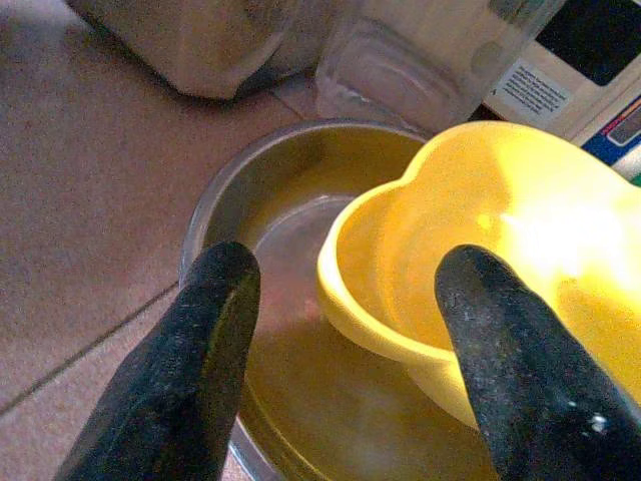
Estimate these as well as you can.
Query: Can you tell how far point (400,36) is from the camera?
Result: 8.3 in
Query: depth from camera for point (264,424)
Result: 5.0 in
Query: What is the depth value of point (92,364)?
Result: 5.0 in
Query: Is point (388,63) nearer to the point the photo was taken from than point (147,262)?
Result: no
Query: Compute the depth of point (525,185) in camera coordinates.
Result: 7.0 in
